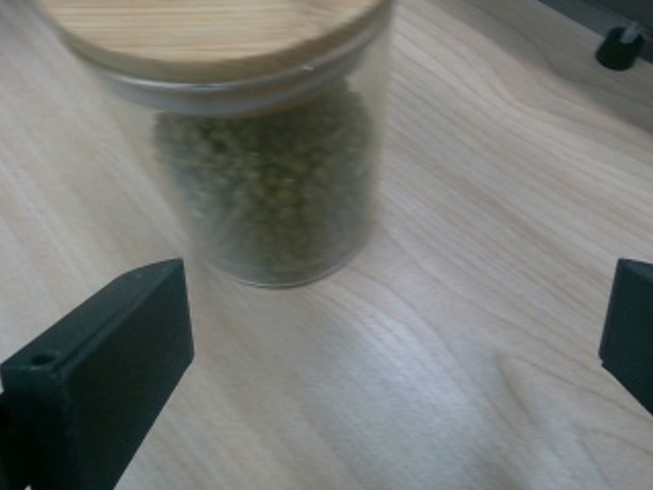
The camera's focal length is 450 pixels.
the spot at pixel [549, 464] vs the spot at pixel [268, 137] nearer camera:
The spot at pixel [268, 137].
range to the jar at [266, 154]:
0.102 meters.
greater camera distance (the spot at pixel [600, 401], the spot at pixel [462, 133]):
The spot at pixel [462, 133].
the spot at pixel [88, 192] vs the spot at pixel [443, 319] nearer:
The spot at pixel [443, 319].
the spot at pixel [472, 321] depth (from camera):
0.141 meters.
